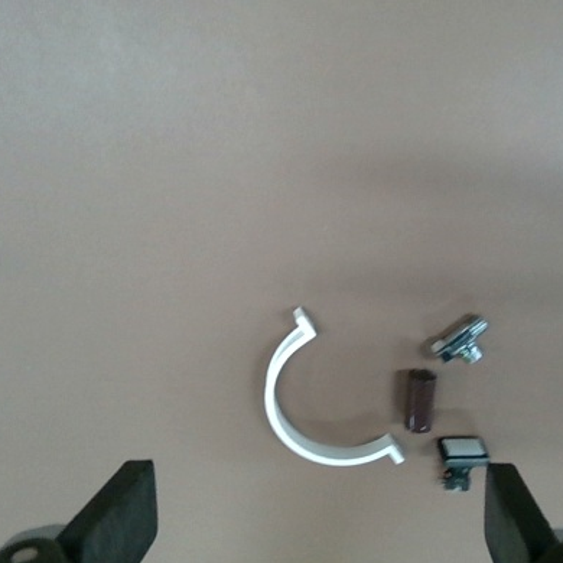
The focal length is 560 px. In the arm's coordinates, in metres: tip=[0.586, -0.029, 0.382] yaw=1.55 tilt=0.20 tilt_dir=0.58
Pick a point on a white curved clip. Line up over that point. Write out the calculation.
White curved clip: at (339, 456)
Spot straight below the gripper: (298, 248)
Error right in the picture ≈ 0.034 m
Error up in the picture ≈ -0.224 m
Picture right, in the arm's axes = (cos(yaw), sin(yaw)) = (cos(1.55), sin(1.55)) = (0.021, 1.000)
Picture up, in the arm's axes = (-sin(yaw), cos(yaw)) = (-1.000, 0.021)
Move = error right * picture right + error up * picture up = 0.034 * (0.021, 1.000) + (-0.224) * (-1.000, 0.021) = (0.225, 0.029) m
Target = tip + move = (0.586, -0.029) + (0.225, 0.029) = (0.811, 0.000) m
Distance to move = sqrt(0.225^2 + 0.029^2) = 0.227 m
Lined up already (within 0.02 m)? 0.227 >= 0.02, so no
